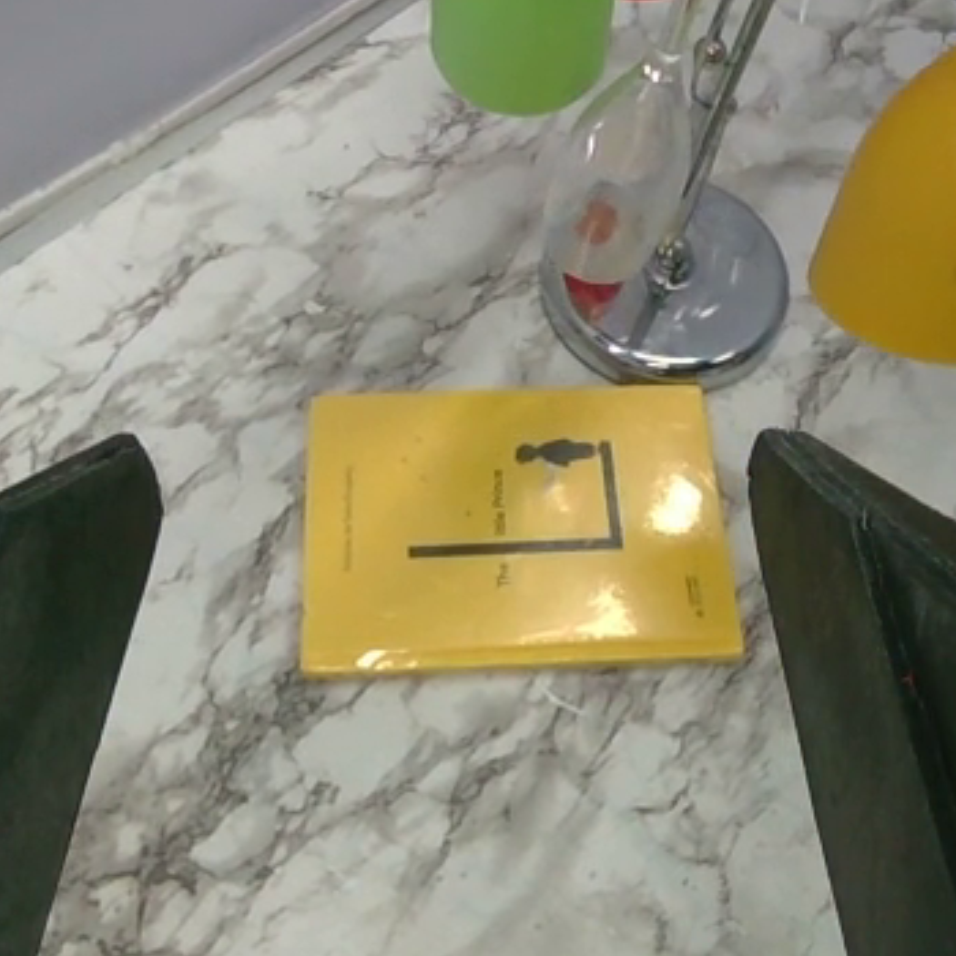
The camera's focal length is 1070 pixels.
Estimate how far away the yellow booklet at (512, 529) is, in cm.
55.0
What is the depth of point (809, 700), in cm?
12.4
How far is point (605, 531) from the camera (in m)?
0.550
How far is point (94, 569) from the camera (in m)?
0.124
